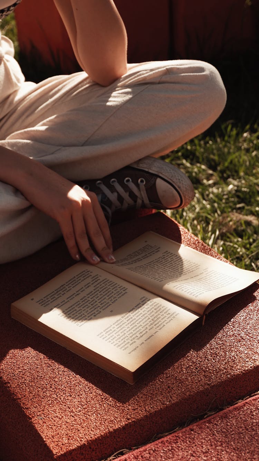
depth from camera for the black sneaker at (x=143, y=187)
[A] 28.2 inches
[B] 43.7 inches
B
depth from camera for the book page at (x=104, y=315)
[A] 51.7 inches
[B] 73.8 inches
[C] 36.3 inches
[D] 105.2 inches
C
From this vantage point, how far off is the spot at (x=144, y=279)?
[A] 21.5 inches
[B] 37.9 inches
B
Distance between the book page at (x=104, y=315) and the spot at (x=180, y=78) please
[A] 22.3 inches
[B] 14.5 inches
B
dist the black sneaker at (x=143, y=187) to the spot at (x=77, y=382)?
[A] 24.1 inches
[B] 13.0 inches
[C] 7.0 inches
B
